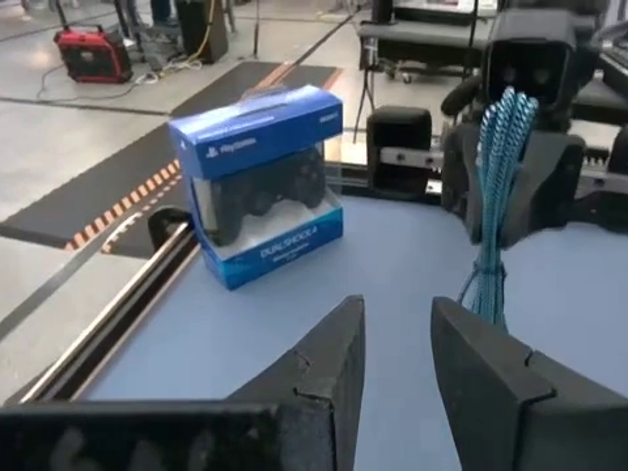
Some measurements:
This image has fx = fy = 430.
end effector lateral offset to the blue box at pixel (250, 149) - Left by 5.2 inches
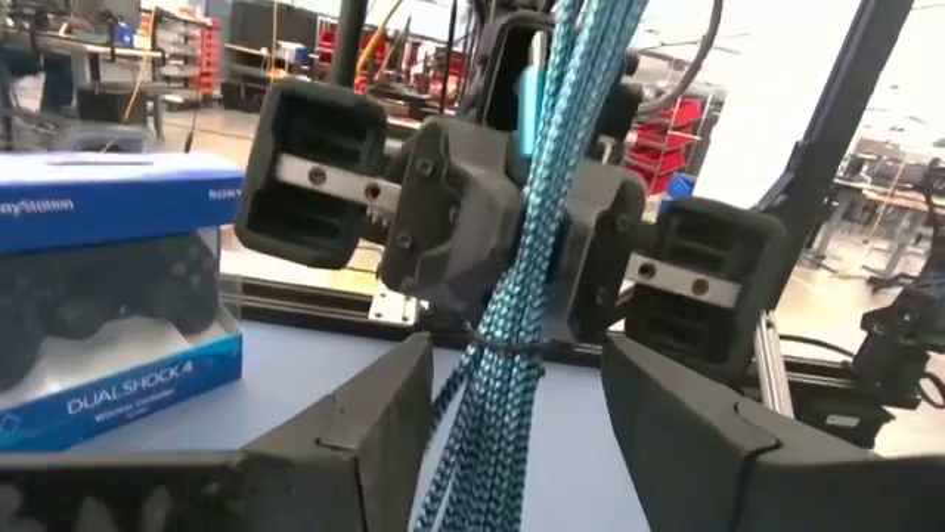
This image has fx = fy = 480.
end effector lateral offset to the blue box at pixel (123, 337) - Left by 11.4 inches
